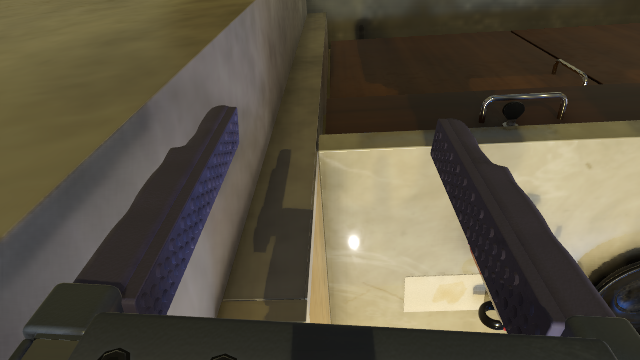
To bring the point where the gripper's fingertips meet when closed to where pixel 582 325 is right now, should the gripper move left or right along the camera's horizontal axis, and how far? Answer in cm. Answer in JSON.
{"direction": "right", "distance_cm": 4.3}

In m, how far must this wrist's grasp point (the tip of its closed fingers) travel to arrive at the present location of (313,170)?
0.220

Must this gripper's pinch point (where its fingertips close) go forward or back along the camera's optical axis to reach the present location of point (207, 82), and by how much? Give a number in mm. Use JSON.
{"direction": "forward", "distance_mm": 80}

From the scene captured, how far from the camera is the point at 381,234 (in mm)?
477

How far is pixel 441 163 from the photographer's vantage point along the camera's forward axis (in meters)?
0.153

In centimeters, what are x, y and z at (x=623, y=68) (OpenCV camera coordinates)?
(56.1, -20.6, 74.0)

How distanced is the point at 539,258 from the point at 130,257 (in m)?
0.092

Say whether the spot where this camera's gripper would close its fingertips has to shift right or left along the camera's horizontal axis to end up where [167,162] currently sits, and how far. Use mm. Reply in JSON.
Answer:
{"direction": "left", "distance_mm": 53}

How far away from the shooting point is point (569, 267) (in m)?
0.091

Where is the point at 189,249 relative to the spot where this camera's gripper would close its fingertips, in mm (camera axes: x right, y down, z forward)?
(-42, 39, -59)

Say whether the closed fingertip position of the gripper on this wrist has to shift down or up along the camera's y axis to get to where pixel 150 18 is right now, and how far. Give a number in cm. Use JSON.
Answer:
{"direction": "up", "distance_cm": 12.0}

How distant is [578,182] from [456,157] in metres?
0.373

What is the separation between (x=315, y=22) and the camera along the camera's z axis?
3.258ft

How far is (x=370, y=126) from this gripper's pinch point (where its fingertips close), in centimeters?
33.5

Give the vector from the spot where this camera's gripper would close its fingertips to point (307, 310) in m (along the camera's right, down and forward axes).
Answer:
(-0.015, 0.101, 0.081)

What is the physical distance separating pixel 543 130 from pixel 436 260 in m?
0.192

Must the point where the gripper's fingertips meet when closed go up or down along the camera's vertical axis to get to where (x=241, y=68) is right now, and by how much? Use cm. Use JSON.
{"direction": "up", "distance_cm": 7.3}

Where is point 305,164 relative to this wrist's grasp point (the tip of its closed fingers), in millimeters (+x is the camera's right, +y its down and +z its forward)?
(-21, 5, 230)

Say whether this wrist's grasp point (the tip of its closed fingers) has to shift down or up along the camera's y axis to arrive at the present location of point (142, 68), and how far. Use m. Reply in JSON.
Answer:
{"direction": "up", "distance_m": 0.039}

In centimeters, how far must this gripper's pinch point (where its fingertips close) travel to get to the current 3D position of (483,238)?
7.7
